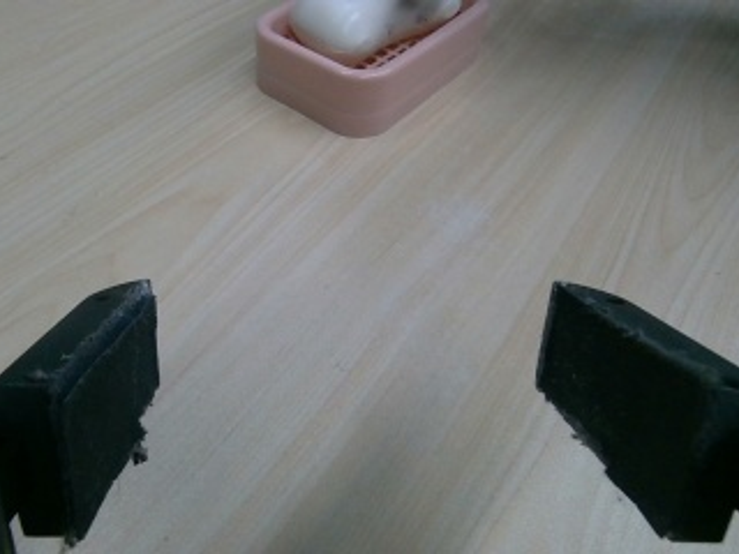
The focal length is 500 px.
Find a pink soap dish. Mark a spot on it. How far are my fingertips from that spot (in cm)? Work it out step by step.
Where the fingertips would meet: pixel (347, 310), depth ~ 11.4 cm
Pink soap dish: pixel (356, 98), depth ~ 24.2 cm
Forward = object depth - fingertip depth = 24.2 - 11.4 = 12.8 cm
Right of the fingertips ~ 1.5 cm
Down from the fingertips ~ -9.4 cm
Distance = sqrt(forward**2 + right**2 + down**2) = sqrt(12.8**2 + 1.5**2 + (-9.4)**2) = 16.0 cm
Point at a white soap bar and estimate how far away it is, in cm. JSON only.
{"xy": [342, 28], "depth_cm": 23.9}
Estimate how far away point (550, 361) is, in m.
0.093
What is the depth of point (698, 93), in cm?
28.1
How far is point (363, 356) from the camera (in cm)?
18.6
